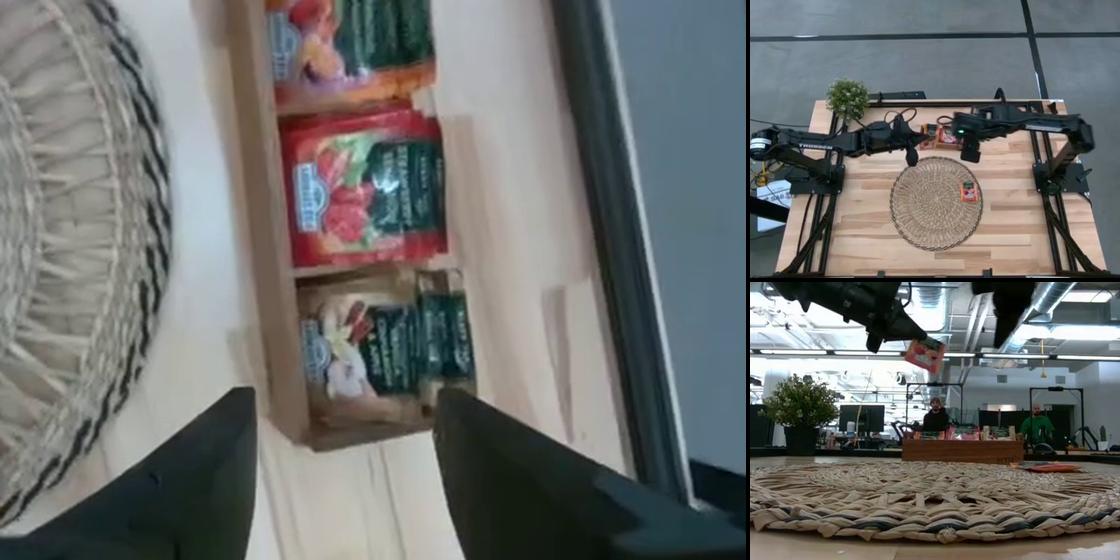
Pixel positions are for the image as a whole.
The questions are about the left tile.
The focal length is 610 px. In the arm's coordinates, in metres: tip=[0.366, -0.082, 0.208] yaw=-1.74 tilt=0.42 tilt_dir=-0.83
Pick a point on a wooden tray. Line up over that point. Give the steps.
Wooden tray: pixel (273, 226)
Spot straight below the gripper: (199, 327)
Offset right in the image ≈ 0.030 m
Offset up in the image ≈ 0.049 m
Image right, in the arm's axes = (cos(yaw), sin(yaw)) = (cos(-1.74), sin(-1.74)) = (-0.168, -0.986)
Image up, in the arm's axes = (-sin(yaw), cos(yaw)) = (0.986, -0.168)
Move = offset right × image right + offset up × image up = 0.030 × (-0.168, -0.986) + 0.049 × (0.986, -0.168) = (0.043, -0.038) m
Target = tip + move = (0.366, -0.082) + (0.043, -0.038) = (0.409, -0.120) m
Length of the move = √(0.043² + (-0.038)²) = 0.057 m
Lined up before moving (within 0.02 m)? 0.057 ≥ 0.02, so no
